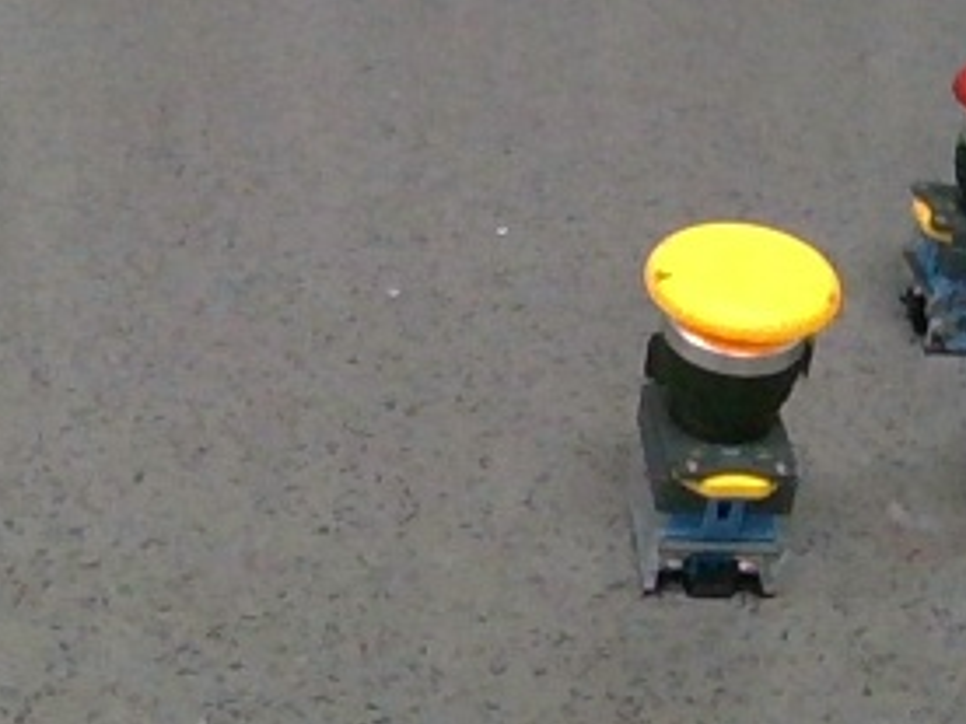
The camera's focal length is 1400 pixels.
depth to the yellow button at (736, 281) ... 277 mm
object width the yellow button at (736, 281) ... 38 mm
